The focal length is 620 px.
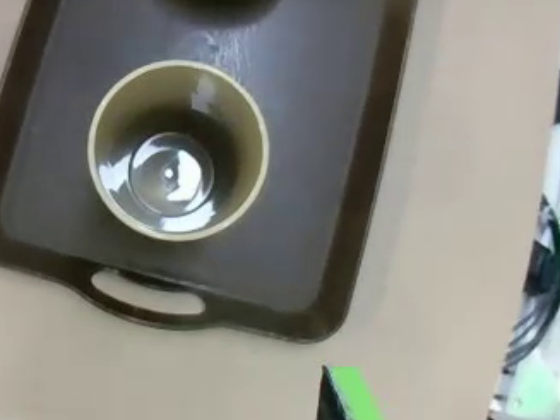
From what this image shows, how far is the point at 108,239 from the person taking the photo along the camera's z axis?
444 millimetres

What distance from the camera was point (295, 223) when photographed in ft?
1.55

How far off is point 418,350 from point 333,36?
0.26 meters

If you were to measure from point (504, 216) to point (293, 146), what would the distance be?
0.637 ft

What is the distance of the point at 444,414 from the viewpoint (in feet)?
1.63

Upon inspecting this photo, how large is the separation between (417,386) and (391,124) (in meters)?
0.21

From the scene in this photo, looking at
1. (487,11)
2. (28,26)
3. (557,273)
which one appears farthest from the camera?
(557,273)

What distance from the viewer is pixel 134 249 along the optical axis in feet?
1.47

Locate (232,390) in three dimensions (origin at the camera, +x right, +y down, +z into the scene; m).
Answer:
(-0.034, 0.137, 0.459)

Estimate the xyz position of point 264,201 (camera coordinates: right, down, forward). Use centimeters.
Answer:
(-1.1, -0.6, 46.8)

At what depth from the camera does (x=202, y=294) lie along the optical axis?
1.494 feet

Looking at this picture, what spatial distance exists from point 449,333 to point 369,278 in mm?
87

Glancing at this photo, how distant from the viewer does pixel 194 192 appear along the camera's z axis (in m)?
0.45

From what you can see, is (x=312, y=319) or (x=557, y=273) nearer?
(x=312, y=319)

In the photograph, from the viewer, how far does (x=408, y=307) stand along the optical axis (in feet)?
1.61

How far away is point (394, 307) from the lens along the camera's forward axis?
489 mm

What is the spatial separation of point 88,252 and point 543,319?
47.1 cm

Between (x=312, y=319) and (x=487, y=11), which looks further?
(x=487, y=11)

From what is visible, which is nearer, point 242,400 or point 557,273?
point 242,400

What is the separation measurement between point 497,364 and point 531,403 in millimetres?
194

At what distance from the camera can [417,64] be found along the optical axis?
1.647 feet

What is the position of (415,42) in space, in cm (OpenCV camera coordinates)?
(11.6, -13.9, 50.3)

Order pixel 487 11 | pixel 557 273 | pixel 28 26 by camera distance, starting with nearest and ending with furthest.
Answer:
1. pixel 28 26
2. pixel 487 11
3. pixel 557 273
